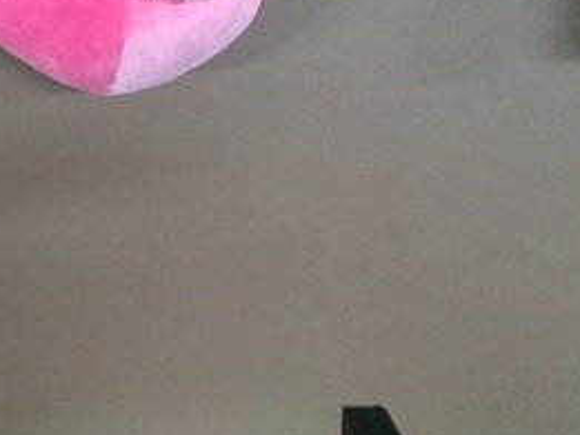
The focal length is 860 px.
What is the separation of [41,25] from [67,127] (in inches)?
6.50

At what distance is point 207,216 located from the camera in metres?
0.66

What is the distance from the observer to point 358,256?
0.69m

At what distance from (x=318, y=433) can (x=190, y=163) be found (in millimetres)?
263

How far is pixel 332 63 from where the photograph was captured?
626mm

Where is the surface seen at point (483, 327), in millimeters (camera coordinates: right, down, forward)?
(150, 85, 732)

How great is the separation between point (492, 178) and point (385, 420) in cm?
55.0

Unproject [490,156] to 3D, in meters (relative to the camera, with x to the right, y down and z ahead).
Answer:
(0.147, -0.047, 0.673)

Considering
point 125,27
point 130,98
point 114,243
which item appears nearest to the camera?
point 125,27

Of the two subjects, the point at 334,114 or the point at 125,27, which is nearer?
the point at 125,27

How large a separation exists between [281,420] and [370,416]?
602mm

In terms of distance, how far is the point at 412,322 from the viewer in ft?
2.37

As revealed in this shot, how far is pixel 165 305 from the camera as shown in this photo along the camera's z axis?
68.3cm

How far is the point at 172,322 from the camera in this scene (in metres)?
0.69

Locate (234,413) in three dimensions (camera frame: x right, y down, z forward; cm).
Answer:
(-4.8, 16.0, 73.2)

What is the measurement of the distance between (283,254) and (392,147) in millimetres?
116

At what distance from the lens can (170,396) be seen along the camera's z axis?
0.72 m

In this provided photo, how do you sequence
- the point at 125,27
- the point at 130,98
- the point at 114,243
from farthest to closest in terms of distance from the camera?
the point at 114,243 → the point at 130,98 → the point at 125,27

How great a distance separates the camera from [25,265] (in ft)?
2.14

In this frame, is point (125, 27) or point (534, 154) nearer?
point (125, 27)

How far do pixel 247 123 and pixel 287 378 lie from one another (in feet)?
0.72

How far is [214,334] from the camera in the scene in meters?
0.70

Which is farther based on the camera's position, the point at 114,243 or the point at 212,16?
the point at 114,243
